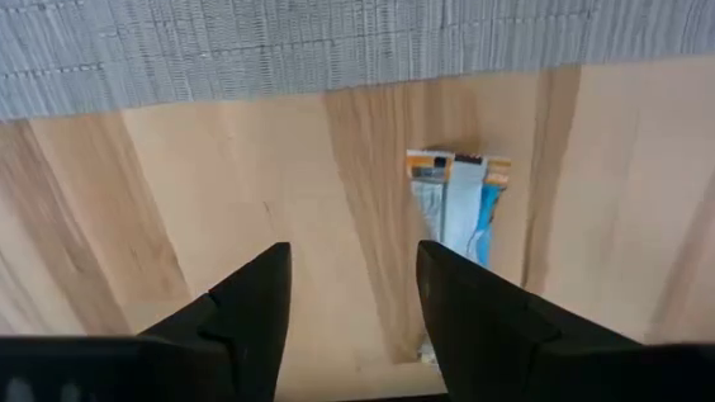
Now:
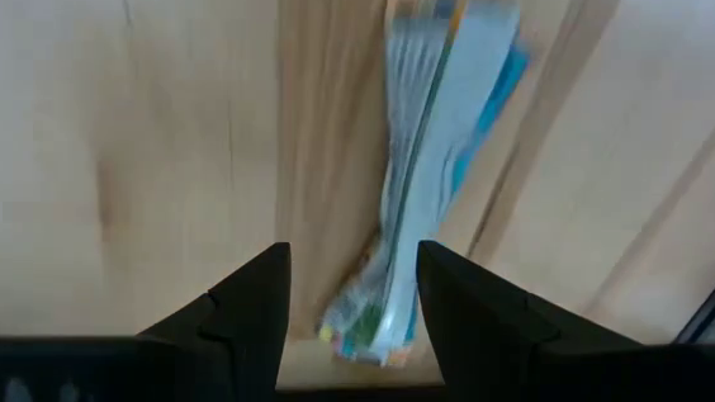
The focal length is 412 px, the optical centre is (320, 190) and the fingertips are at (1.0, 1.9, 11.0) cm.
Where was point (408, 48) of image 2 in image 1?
[426, 189]
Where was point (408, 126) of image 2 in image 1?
[434, 225]
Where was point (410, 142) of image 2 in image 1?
[437, 232]
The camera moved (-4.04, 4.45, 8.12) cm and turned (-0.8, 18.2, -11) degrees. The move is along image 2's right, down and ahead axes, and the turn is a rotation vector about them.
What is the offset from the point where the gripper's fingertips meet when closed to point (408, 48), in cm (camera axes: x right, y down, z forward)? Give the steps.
Same point in image 1: (426, 189)
Lens distortion: small
Without the rotation = (426, 189) rotated by (0.8, -18.2, 11) degrees = (292, 191)
Disparity in y = 191 - 48 = 143 px
Pixels from centre = 191 - 190 = 1 px
Depth = (focal length × move down - pixels from centre × move ahead) / disparity = (412 × 4.45 - 1 × 8.12) / 143 = (1833.4 - 8.12) / 143 = 1825.28 / 143 = 12.8 cm
Right of the camera = (x - centre x) × depth / focal length = (408 - 320) × 12.8 / 412 = 2.7 cm
Down from the camera = (y - centre y) × depth / focal length = (48 - 190) × 12.8 / 412 = -4.4 cm
From the fingertips = (right, down, depth) - fingertips = (2.7, -4.4, 12.8) - (1.0, 1.9, 11.0) = (1.7, -6.3, 1.8) cm
Between the fingers? no
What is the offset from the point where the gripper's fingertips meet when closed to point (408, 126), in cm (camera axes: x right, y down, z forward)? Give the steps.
Same point in image 1: (434, 225)
Lens distortion: small
Without the rotation = (434, 225) rotated by (0.8, -18.2, 11) degrees = (293, 226)
Disparity in x = 293 - 408 = -115 px
Pixels from centre = 293 - 320 = -27 px
Depth = (focal length × move right - pixels from centre × move ahead) / disparity = (412 × (-4.04) - (-27) × 8.12) / (-115) = (-1664.48 - (-219.24)) / (-115) = -1445.24 / (-115) = 12.6 cm
Right of the camera = (x - centre x) × depth / focal length = (408 - 320) × 12.6 / 412 = 2.7 cm
Down from the camera = (y - centre y) × depth / focal length = (126 - 190) × 12.6 / 412 = -2.0 cm
From the fingertips = (right, down, depth) - fingertips = (2.7, -2.0, 12.6) - (1.0, 1.9, 11.0) = (1.7, -3.9, 1.6) cm
Between the fingers? no
